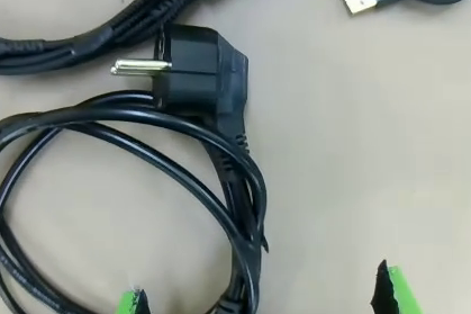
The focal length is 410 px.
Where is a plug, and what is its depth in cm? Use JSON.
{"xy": [198, 72], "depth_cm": 15.0}
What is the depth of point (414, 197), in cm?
18.7
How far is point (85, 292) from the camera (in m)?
0.223
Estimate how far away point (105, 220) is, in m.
0.206
